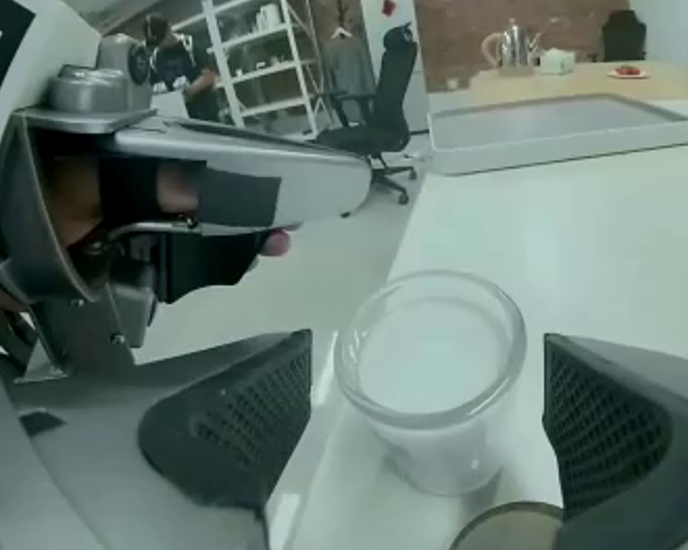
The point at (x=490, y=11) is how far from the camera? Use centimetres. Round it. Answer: 229 cm.
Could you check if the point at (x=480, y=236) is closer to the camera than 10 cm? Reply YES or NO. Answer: NO.
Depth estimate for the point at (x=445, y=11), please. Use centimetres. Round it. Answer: 246 cm.
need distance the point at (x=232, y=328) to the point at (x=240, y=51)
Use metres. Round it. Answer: 3.55 m.
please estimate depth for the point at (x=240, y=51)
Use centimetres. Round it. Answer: 333 cm.
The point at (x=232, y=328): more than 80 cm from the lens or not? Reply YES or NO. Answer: YES.
